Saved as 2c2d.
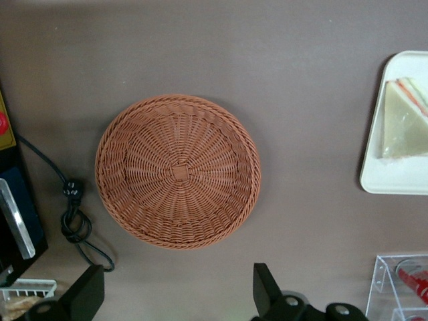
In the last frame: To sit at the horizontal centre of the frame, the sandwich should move left.
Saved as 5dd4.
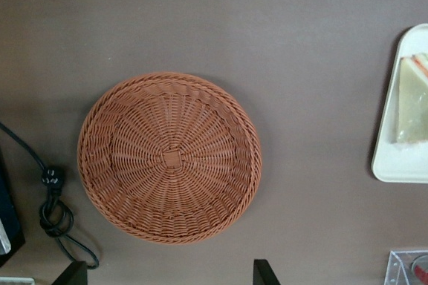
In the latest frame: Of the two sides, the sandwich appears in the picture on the right.
